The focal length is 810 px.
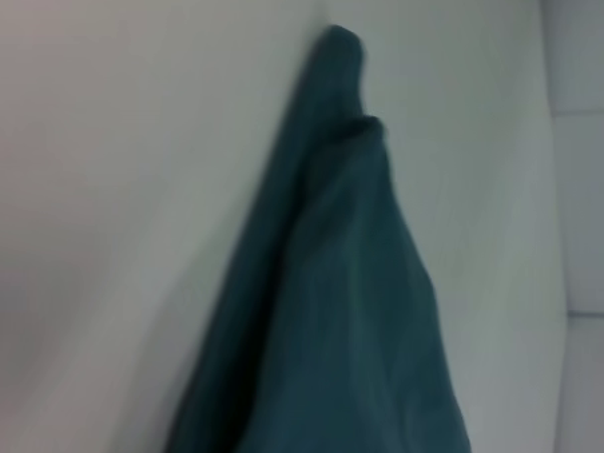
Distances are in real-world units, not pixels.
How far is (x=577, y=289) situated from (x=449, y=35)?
79.6 cm

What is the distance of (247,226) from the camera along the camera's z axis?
275 mm

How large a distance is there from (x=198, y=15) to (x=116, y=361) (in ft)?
0.35

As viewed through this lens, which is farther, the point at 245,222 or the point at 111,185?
the point at 245,222

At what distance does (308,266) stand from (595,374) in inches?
40.96

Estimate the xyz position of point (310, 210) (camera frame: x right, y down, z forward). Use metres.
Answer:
(0.003, -0.006, 0.299)

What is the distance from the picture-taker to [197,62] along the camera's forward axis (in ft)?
0.81

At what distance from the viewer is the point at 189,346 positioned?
0.24m

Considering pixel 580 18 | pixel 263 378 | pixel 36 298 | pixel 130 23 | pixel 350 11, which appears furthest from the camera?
pixel 580 18

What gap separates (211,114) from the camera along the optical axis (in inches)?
10.03

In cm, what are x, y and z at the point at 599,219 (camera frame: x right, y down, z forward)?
(42.0, -0.9, 114.1)

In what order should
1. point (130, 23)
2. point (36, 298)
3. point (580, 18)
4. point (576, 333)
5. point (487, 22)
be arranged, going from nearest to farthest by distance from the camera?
point (36, 298)
point (130, 23)
point (487, 22)
point (580, 18)
point (576, 333)

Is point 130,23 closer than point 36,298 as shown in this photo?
No

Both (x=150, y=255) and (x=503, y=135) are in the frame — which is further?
(x=503, y=135)

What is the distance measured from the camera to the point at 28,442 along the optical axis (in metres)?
0.18

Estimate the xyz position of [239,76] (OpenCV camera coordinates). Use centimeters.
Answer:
(-2.0, -5.0, 27.2)

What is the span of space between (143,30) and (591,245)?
106.5 cm

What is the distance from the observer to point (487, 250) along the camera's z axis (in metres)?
0.67

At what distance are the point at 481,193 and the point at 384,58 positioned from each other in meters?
0.26

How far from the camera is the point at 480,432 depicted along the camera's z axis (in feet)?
2.10

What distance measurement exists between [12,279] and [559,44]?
3.011 ft

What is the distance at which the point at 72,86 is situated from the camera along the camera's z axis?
195 millimetres

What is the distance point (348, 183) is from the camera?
0.31m
